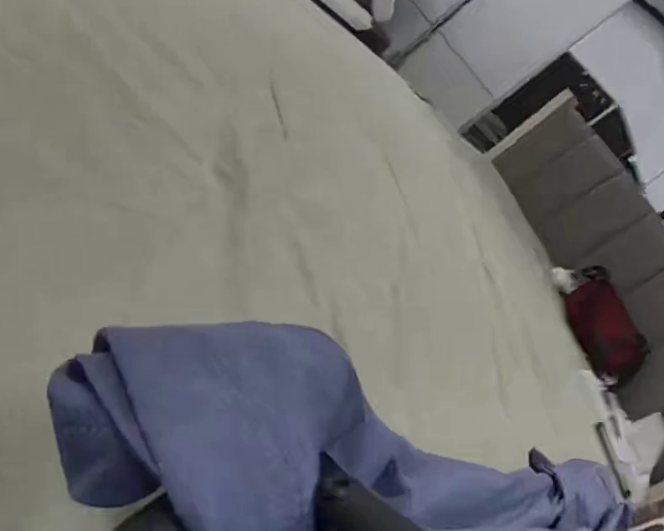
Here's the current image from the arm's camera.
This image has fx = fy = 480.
1. Where along the depth axis is point (356, 337), counting from the camera?
0.327 m
2. How far is point (356, 337) to point (420, 135)?
0.690 m
3. Which sits further from the lens, point (430, 390) or point (420, 135)?
point (420, 135)
4. Is point (37, 445) more distant from the camera than 0.074 m?
yes
5. Please tell me whether point (160, 252) or point (576, 141) is farther from the camera.
point (576, 141)
6. Checking: how far is point (52, 18) from my camera right now?
0.258 m
7. What's the length of the vector from point (430, 390) to point (52, 18)?
0.397 m
